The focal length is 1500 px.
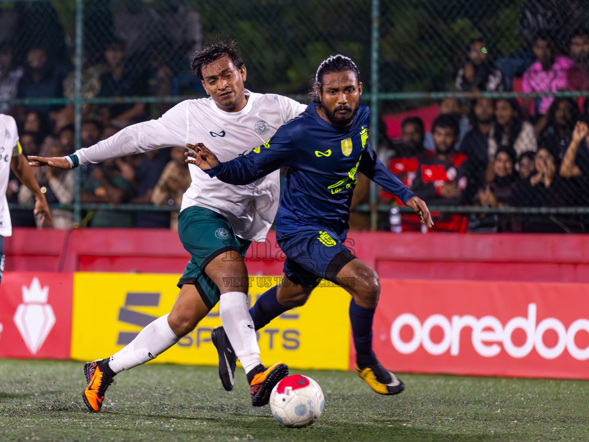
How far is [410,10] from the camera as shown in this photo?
13.7 metres

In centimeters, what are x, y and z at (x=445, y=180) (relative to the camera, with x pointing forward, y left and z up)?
(1302, -130, 35)

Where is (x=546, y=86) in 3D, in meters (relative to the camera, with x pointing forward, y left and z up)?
(12.88, -2.15, 1.15)

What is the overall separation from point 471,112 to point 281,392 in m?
6.64

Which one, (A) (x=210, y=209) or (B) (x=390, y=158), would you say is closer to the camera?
(A) (x=210, y=209)

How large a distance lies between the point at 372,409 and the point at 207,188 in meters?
1.67

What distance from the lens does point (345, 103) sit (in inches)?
306

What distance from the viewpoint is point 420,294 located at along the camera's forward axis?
1243 centimetres

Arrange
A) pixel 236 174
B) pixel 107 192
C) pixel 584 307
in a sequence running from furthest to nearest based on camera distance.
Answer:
1. pixel 107 192
2. pixel 584 307
3. pixel 236 174

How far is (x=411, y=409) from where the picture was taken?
28.8 feet

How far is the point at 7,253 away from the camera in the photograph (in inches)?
566

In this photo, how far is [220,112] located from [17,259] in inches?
260

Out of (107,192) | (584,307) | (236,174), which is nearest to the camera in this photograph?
(236,174)

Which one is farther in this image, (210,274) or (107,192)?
(107,192)

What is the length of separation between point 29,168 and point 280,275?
2.81 metres

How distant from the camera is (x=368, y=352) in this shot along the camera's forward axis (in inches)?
320

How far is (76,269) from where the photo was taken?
14.1 metres

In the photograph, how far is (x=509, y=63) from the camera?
13054mm

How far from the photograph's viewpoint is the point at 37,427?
704 centimetres

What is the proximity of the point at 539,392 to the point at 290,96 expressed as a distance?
4.39 m

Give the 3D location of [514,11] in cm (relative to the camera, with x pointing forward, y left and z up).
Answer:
(1306, -192, 182)

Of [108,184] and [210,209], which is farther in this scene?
[108,184]

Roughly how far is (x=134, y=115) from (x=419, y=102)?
2.94 metres
